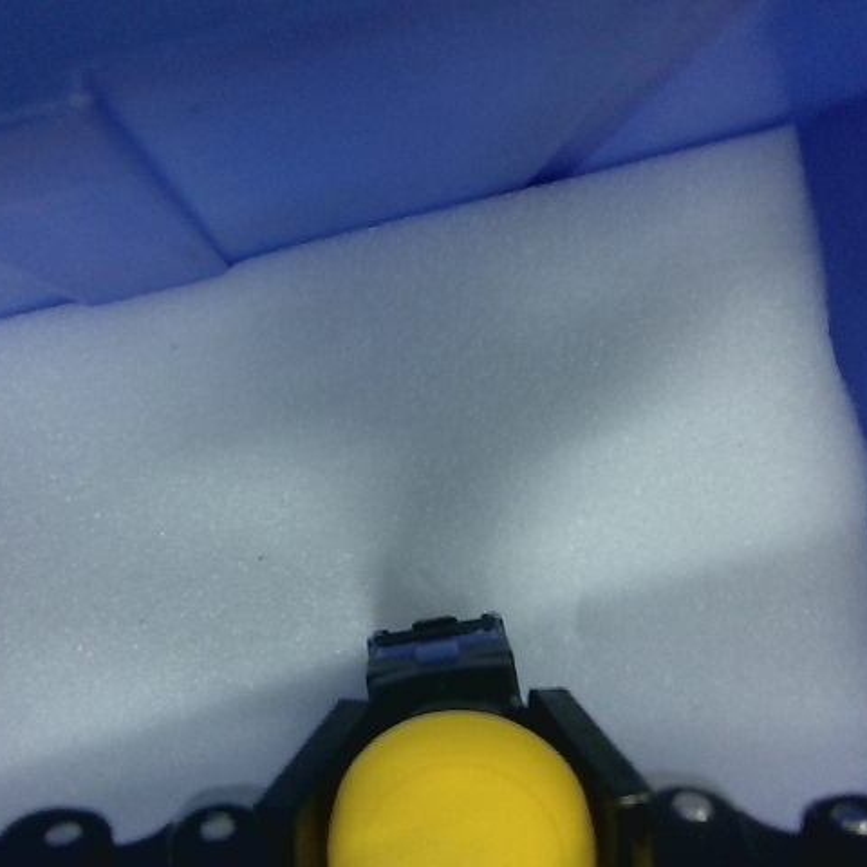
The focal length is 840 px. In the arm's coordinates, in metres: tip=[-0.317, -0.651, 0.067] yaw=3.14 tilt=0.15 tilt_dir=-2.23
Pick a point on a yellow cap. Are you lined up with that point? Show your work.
Yellow cap: at (457, 786)
Where the gripper would land: (448, 736)
Gap right in the picture ~ -0.004 m
Gap up in the picture ~ 0.005 m, ignoring height (the point only appears below the landing spot because of the viewpoint)
Picture right, in the arm's axes = (cos(yaw), sin(yaw)) = (cos(3.14), sin(3.14)) = (-1.000, 0.002)
Picture up, in the arm's axes = (-sin(yaw), cos(yaw)) = (-0.002, -1.000)
Move = gap right * picture right + gap up * picture up = -0.004 * (-1.000, 0.002) + 0.005 * (-0.002, -1.000) = (0.004, -0.005) m
New position = tip + move = (-0.317, -0.651) + (0.004, -0.005) = (-0.313, -0.656) m
Distance to move = sqrt(0.004**2 + (-0.005)**2) = 0.006 m
Lined up (within 0.02 m)? 0.006 < 0.02, so yes
